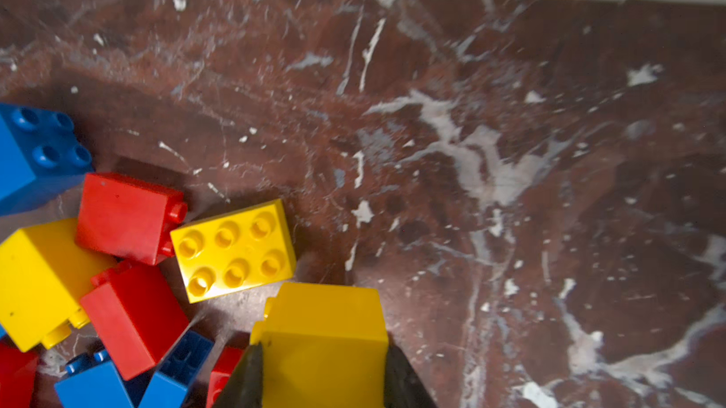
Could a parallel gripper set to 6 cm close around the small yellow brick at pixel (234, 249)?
Yes.

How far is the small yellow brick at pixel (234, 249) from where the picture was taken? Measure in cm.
13.1

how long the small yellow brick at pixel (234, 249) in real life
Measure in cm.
5.0

